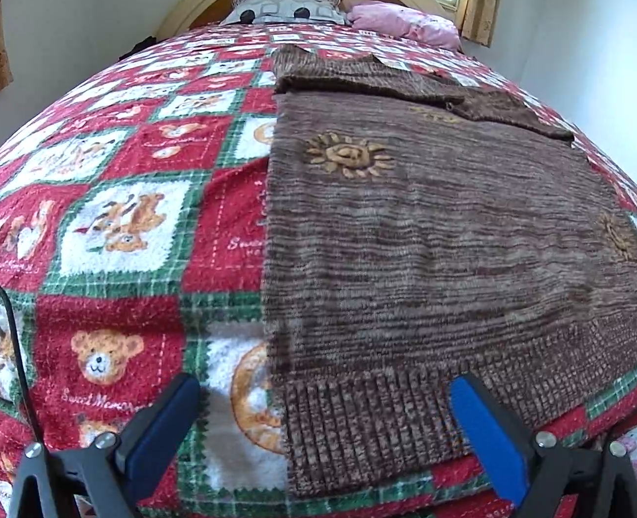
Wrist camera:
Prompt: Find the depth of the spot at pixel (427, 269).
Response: approx. 13.0 cm

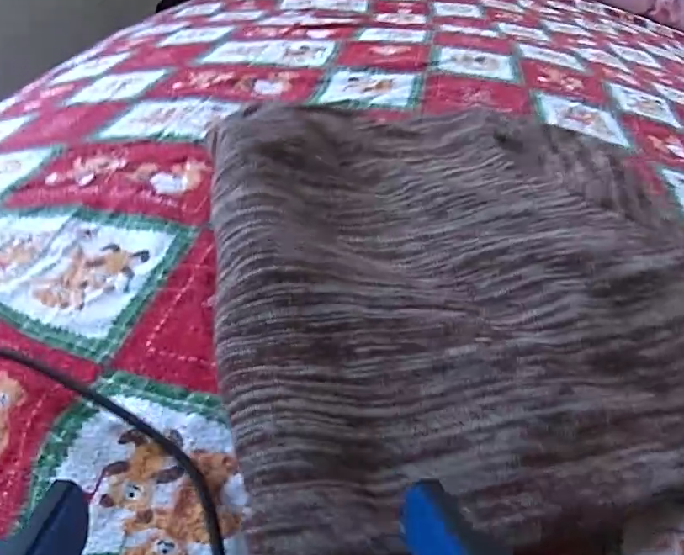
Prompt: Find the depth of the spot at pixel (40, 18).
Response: approx. 130.5 cm

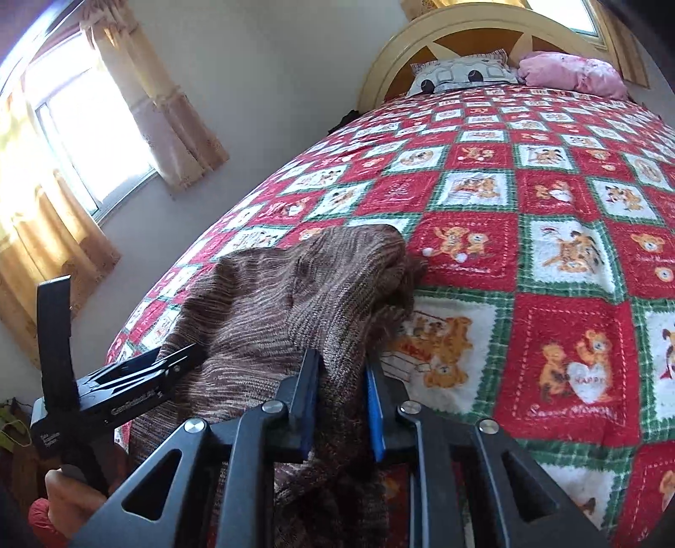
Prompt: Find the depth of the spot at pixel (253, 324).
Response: approx. 16.1 cm

